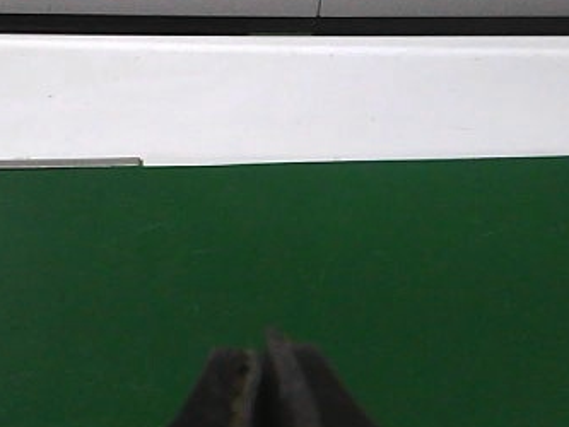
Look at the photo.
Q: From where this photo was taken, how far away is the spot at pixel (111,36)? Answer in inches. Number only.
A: 21.8
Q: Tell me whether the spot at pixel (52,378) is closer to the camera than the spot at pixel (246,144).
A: yes
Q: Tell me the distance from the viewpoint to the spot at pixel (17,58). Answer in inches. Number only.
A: 20.9
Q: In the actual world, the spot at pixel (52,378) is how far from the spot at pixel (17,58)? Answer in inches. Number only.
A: 11.3
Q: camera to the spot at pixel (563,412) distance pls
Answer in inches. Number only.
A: 12.4
